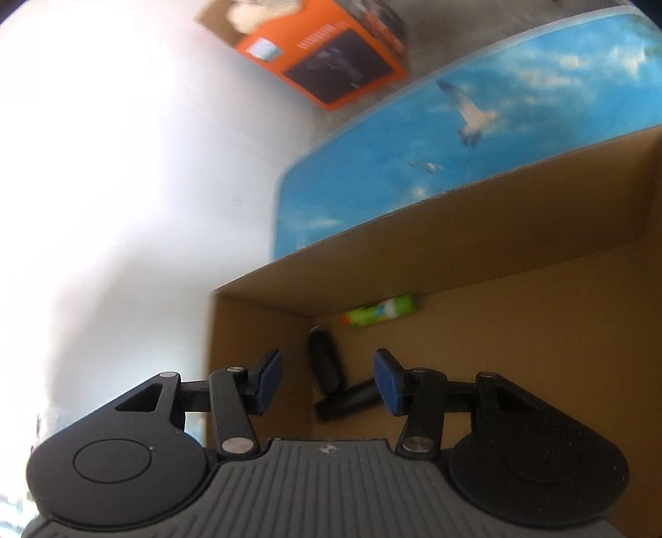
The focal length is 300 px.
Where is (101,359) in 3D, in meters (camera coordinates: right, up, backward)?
(-0.536, -0.183, -0.570)

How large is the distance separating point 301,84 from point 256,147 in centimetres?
33.5

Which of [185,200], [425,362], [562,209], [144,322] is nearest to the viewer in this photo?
[562,209]

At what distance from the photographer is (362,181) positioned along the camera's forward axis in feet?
1.009

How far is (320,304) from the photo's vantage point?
0.819 ft

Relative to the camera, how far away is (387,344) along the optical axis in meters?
0.238

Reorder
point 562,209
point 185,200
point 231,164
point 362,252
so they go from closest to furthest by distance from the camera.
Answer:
point 562,209 < point 362,252 < point 185,200 < point 231,164

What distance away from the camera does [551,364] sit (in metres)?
0.147

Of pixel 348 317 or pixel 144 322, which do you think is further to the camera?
pixel 144 322

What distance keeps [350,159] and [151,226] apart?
0.619 m

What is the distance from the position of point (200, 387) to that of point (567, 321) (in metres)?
0.195

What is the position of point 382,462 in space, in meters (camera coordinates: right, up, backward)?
(0.010, -0.034, -0.051)

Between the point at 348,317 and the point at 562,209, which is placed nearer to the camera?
the point at 562,209

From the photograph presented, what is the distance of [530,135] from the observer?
0.602 ft

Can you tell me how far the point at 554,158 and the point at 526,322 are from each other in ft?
0.394

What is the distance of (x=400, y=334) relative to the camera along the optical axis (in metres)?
0.232

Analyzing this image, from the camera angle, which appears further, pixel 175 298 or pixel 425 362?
pixel 175 298

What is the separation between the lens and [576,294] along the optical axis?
145 millimetres

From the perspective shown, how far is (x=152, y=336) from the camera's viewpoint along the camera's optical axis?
679 mm

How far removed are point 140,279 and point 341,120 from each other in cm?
94.2

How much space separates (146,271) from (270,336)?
1.953 ft

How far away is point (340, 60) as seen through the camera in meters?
0.890

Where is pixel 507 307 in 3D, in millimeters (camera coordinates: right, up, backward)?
(117, -16, -177)
